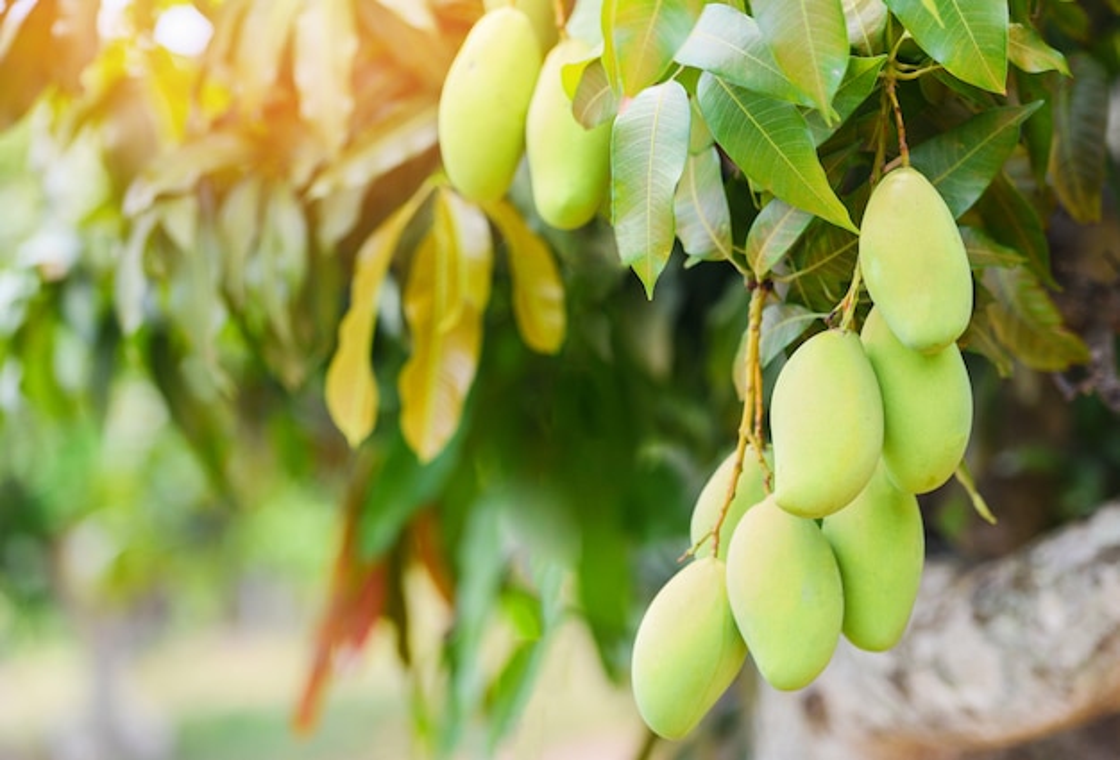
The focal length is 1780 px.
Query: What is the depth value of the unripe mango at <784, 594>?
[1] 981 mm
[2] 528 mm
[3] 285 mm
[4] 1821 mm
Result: [1] 981 mm
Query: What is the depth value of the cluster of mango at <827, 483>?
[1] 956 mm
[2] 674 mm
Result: [1] 956 mm
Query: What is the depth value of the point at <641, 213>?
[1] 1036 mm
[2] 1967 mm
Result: [1] 1036 mm
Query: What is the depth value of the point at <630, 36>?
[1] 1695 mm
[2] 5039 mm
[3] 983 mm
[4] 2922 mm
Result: [3] 983 mm
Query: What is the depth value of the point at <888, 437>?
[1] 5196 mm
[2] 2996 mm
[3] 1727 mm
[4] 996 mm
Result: [4] 996 mm
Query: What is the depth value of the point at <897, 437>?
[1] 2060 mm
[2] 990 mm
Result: [2] 990 mm
